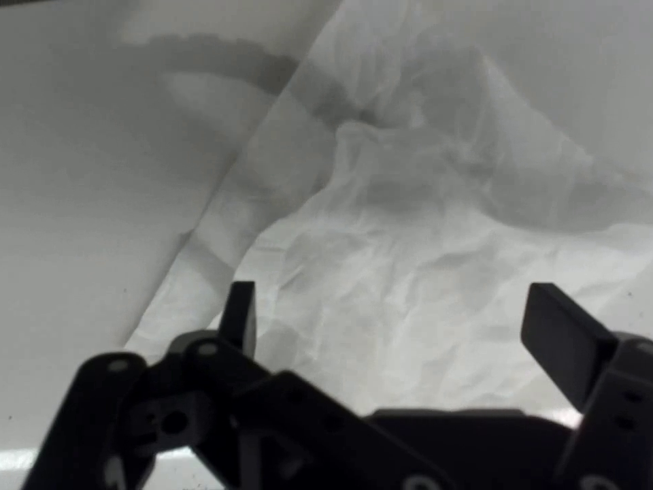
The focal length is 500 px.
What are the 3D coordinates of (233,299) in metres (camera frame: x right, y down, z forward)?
(-0.026, 0.015, 0.140)

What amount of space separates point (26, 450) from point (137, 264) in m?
0.096

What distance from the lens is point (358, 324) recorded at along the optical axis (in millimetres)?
200

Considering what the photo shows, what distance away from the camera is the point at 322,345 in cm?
20.1

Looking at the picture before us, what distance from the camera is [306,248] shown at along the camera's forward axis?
0.197 m

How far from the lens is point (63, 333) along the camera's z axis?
0.201 metres

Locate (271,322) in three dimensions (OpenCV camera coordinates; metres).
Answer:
(-0.023, 0.031, 0.200)

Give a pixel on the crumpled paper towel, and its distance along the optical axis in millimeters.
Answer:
(433, 224), 195 millimeters

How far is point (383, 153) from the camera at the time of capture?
0.631ft

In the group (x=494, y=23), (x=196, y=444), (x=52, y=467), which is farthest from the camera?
(x=494, y=23)

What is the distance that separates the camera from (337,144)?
0.192m

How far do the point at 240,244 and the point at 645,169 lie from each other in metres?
0.156

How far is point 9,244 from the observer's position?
0.641 ft

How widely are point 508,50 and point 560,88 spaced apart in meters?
0.024

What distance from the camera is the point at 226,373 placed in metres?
0.104

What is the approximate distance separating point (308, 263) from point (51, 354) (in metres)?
0.114

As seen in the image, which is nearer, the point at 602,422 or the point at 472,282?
the point at 602,422

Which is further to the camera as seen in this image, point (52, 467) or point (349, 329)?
point (349, 329)
